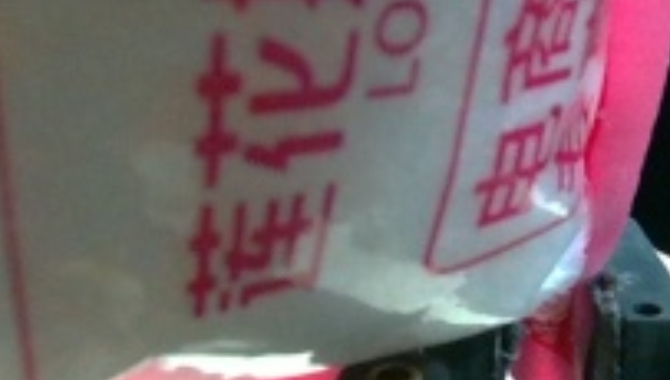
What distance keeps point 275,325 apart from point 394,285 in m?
0.011

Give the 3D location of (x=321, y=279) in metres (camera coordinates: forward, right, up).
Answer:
(0.064, -0.001, -0.008)

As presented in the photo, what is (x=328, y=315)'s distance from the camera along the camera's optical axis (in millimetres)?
67

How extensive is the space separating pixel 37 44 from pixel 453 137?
31mm

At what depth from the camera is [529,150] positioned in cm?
6.5

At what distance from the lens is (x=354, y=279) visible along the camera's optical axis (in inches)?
2.57

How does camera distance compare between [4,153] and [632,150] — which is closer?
[4,153]

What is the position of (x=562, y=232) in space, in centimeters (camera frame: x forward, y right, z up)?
(7.3, 2.4, -0.5)

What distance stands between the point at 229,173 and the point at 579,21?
3.2cm

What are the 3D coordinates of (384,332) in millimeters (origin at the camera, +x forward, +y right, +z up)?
(70, 5, -14)

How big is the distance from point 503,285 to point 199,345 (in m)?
0.030

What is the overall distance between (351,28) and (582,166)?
33 millimetres

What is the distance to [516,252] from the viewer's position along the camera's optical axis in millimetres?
71

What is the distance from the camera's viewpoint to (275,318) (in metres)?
0.065

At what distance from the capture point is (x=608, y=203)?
0.076 m

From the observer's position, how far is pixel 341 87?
0.055 metres

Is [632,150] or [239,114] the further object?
[632,150]

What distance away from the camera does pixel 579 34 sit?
0.201 feet

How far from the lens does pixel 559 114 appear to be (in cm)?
6.5
